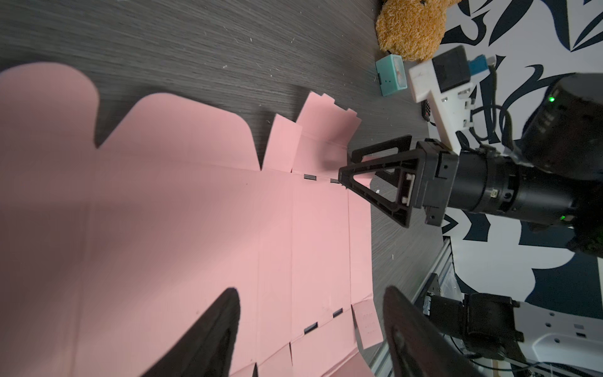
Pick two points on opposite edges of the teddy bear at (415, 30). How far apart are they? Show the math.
Actual size ≈ 12.8 cm
Edge pixels: (376, 30), (445, 30)
Apparent size = 445 - 376 = 69 px
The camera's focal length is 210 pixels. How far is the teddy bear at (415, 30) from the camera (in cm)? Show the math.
Distance = focal length × actual size / apparent size = 210 × 12.8 / 69 = 39.0 cm
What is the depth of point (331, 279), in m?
0.244
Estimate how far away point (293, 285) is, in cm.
20.3
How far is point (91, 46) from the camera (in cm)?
11.6
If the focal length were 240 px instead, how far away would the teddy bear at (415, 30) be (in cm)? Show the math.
Distance = focal length × actual size / apparent size = 240 × 12.8 / 69 = 44.5 cm
